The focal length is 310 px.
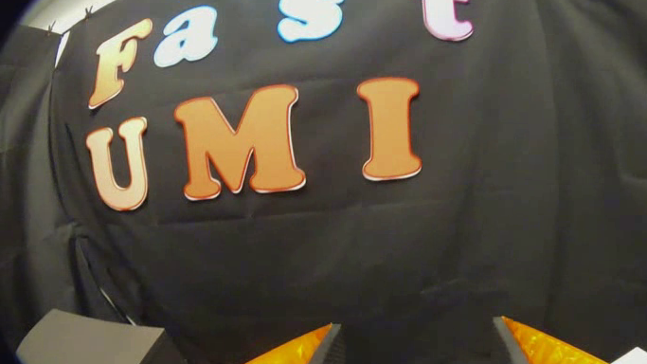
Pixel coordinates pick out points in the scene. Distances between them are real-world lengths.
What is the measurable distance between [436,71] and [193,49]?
76.7 centimetres

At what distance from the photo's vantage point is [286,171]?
0.875m

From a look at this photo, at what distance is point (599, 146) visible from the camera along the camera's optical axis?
61.4cm

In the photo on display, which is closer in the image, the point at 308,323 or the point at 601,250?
the point at 601,250

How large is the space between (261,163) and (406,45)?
570 mm

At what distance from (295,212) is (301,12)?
0.691 meters

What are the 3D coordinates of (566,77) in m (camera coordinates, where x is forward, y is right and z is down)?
(0.709, 0.725, -0.414)

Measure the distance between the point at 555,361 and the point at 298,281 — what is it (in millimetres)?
891

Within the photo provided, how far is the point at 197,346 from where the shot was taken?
103.0cm

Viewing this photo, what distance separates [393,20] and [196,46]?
620 mm

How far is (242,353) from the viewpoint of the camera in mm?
987

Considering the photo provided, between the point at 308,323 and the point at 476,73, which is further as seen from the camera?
the point at 308,323

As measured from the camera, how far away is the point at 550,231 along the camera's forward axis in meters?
0.803

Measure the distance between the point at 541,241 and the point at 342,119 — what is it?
30.44 inches

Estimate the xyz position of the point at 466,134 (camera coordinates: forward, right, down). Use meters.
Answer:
(0.830, 0.409, -0.169)

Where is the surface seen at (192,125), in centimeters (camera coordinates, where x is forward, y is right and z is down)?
(87.4, -40.7, -19.5)

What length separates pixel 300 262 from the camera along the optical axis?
0.900 meters

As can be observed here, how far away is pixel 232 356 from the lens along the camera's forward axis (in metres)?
1.002

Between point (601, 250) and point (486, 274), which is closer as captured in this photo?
point (601, 250)

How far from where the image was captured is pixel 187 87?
86.6 cm

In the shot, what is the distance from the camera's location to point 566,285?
0.732 metres
